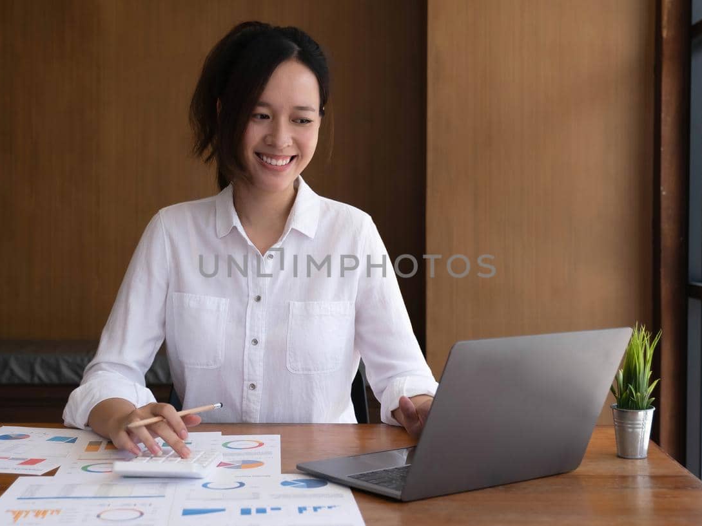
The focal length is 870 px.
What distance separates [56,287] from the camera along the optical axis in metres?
3.91

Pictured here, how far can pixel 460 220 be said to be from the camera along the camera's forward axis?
3310 millimetres

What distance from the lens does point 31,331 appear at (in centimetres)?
391

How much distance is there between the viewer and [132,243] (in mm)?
3911

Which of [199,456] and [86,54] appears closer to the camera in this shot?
[199,456]

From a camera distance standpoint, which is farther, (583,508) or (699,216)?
(699,216)

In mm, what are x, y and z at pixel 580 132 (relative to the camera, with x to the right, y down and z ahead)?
(852, -484, 3235)

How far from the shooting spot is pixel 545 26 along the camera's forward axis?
3232 mm

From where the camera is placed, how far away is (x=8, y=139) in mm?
3855

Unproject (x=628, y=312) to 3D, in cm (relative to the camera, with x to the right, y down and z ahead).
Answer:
(103, 18, 324)

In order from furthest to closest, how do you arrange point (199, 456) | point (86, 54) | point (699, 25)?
point (86, 54), point (699, 25), point (199, 456)

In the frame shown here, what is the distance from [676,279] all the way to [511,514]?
223cm

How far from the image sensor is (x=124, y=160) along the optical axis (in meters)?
3.88

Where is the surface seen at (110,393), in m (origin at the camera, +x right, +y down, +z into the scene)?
(-0.42, 0.23, 1.52)

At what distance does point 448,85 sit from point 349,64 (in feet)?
2.38

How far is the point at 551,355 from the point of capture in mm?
1179

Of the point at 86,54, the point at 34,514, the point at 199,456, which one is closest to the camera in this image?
the point at 34,514

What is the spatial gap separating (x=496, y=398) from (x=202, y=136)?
3.52ft

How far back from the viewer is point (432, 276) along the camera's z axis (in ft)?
11.0

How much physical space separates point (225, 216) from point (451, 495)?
95 centimetres

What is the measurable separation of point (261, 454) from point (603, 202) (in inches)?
87.8

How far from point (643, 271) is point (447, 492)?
2288mm

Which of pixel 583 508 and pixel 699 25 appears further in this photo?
pixel 699 25
